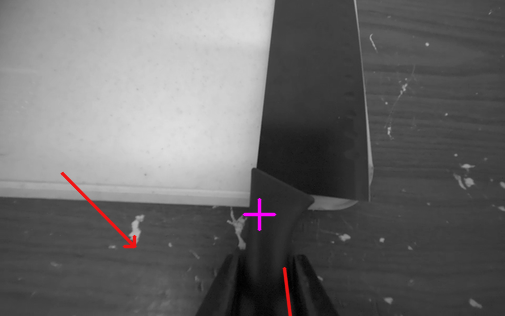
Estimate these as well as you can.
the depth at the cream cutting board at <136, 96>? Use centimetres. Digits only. 11.7
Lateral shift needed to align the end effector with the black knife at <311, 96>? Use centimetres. right 3.3
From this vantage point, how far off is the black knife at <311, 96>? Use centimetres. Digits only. 11.4
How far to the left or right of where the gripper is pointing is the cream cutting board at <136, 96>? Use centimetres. left 8.2
